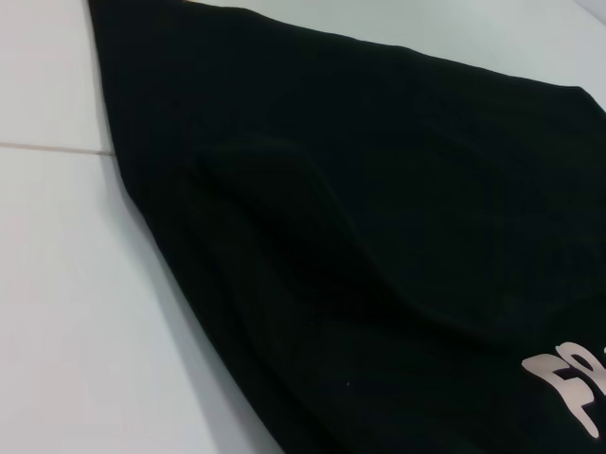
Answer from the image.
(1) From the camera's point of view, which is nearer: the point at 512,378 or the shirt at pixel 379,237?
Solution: That would be the point at 512,378.
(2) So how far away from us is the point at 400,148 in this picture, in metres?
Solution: It's 0.411 metres away.
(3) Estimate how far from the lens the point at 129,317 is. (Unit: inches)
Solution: Roughly 9.1 inches.
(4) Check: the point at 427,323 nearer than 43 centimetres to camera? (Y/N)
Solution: Y
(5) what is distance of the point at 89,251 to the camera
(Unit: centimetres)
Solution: I'd estimate 24.7 centimetres.
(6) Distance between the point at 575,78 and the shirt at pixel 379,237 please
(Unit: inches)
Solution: About 19.6 inches, straight-line.
